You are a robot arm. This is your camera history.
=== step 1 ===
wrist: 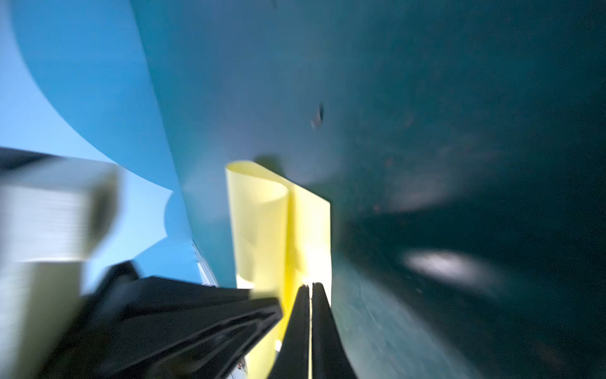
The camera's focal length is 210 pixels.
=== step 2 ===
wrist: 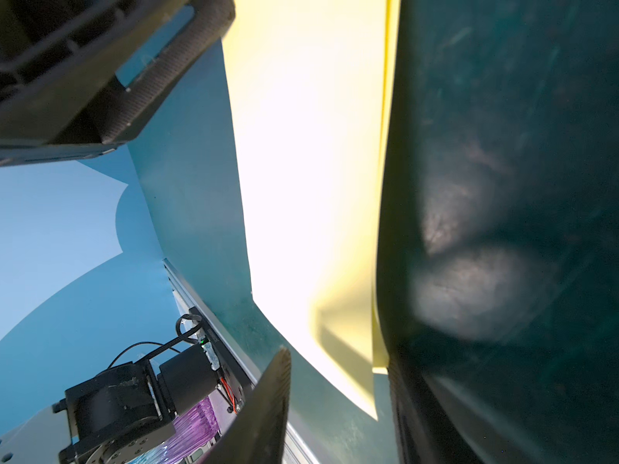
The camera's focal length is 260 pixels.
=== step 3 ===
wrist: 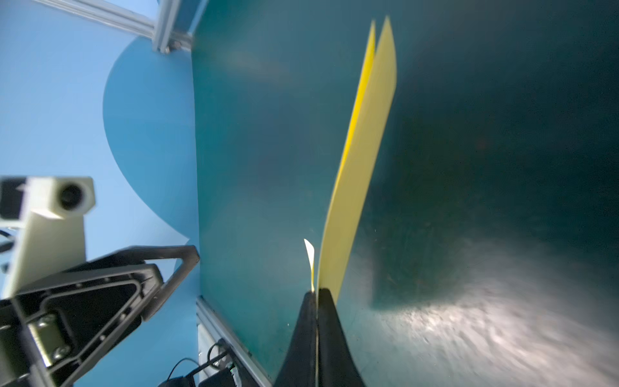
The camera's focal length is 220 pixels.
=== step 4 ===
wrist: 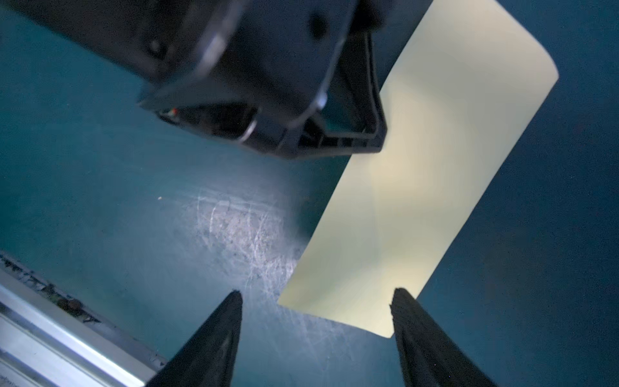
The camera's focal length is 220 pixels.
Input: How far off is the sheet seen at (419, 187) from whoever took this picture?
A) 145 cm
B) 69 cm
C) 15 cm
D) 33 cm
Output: C)
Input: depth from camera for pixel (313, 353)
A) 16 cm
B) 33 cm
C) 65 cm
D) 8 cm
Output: A)
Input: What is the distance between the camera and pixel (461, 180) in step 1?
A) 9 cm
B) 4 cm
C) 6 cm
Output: C)
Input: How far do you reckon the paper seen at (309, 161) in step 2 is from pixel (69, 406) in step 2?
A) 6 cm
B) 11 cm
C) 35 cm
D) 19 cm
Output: C)
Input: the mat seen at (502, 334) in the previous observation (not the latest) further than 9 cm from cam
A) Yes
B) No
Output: A)
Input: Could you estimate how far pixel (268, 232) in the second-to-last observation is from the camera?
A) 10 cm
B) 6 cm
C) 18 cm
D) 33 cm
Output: D)
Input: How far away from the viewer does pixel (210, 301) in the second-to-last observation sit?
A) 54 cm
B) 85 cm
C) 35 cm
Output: A)
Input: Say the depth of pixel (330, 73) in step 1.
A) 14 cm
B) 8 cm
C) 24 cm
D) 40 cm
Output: B)
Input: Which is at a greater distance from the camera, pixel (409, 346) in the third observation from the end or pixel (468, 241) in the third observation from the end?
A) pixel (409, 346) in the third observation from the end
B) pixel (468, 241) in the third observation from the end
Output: A)
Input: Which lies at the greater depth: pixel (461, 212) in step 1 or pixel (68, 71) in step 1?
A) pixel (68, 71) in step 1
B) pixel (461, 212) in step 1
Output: A)
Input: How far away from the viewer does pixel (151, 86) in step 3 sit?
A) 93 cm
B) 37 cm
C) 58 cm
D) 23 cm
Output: C)
